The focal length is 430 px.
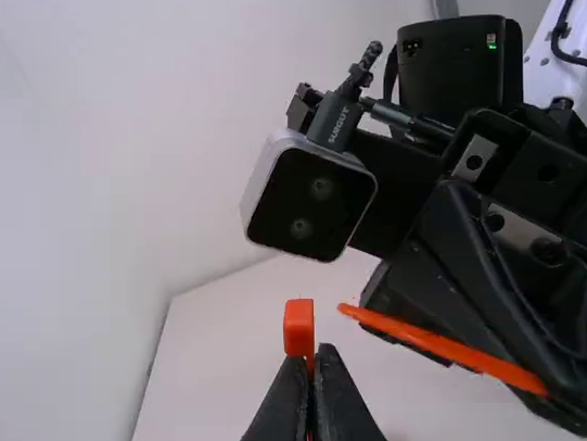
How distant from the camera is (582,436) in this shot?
86 mm

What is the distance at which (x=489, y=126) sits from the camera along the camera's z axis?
152mm

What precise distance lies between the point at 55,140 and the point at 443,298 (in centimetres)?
88.2

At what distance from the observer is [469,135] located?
0.509 feet

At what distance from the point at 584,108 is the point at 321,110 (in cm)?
20.7

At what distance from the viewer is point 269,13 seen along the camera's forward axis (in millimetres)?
802

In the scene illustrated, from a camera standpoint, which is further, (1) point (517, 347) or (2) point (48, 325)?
(2) point (48, 325)

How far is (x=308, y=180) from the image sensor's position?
14.9 cm

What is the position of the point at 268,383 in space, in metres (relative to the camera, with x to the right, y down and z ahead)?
(-0.039, 0.256, 0.666)

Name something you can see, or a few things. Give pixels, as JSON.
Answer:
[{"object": "cable tie", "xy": [442, 348]}]

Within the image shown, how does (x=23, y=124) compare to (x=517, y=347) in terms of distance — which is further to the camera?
(x=23, y=124)

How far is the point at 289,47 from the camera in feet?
2.729

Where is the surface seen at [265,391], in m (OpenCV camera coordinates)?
(-0.043, 0.263, 0.654)

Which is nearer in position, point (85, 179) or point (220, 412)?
point (220, 412)

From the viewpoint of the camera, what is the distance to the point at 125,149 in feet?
2.879

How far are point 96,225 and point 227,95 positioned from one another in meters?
0.369

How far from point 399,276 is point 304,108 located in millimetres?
73

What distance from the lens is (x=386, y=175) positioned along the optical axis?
0.165m
